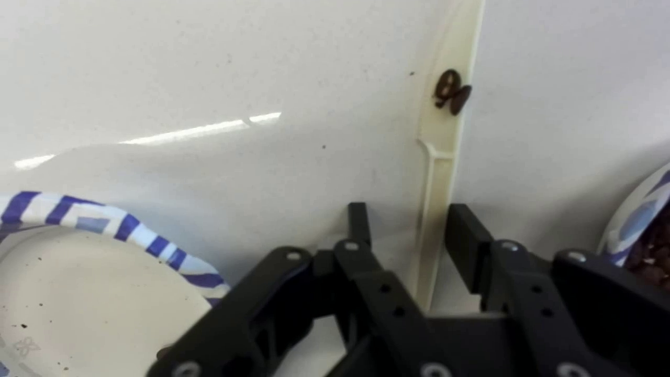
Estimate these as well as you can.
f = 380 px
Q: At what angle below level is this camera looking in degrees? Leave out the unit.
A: 70
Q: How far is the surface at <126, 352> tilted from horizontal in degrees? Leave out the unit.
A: 2
